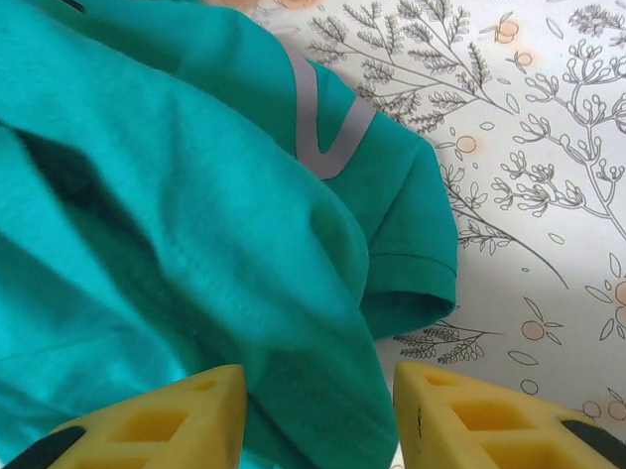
Q1. Check whether the distance from the camera to the stitched sleeve hem @ x=417, y=284 exceeds 39 cm. Yes or no?
A1. no

Q2. please estimate depth for the spot at pixel x=98, y=191
Answer in centimeters. Round it.
A2. 9 cm

Q3. How far off is the spot at pixel x=393, y=41 from whoever took this picture in centimeters? Round it.
A3. 21 cm

Q4. How much extra distance from the camera does the spot at pixel x=424, y=32 have compared with the spot at pixel x=35, y=139 in centimeters? Round it.
A4. 12 cm

Q5. Can you tell how far the spot at pixel x=119, y=203 is from the camera in centimeters? Round it.
A5. 9 cm

Q6. Which is the far one, the spot at pixel x=93, y=161 or the spot at pixel x=444, y=321?
A6. the spot at pixel x=444, y=321

Q7. Tell me how far it is between the stitched sleeve hem @ x=417, y=284 and the spot at pixel x=98, y=191. Answer in centimeters. Round it.
A7. 12 cm

